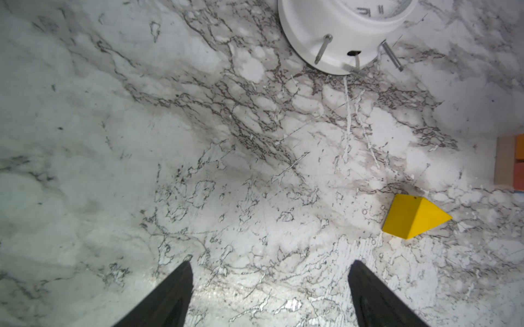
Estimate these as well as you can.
<question>Which way, and how far, should the hand shift sideways to be centered on the white round clock? Give it in centimetres. Just the number. Use signs: + is right.</question>
<answer>5.5</answer>
<question>The gripper needs to line up with the yellow wedge-shaped wood block; what side-to-side move does that take? Give it in centimetres. Just the number. Positive means right.</question>
<answer>13.3</answer>
<question>How much does the wrist need to advance for the fingertips to be even with the yellow wedge-shaped wood block? Give it in centimetres. Just the number.</question>
<answer>6.8</answer>
<question>How far should the end effector advance along its axis to be level with the white round clock? Give it in centimetres. Just the number.</question>
<answer>11.1</answer>
<question>In the wrist image, what vertical offset does the white round clock have from the end effector's pointing axis? Give it in centimetres. Just the number. Count up as positive.</question>
<answer>11.2</answer>
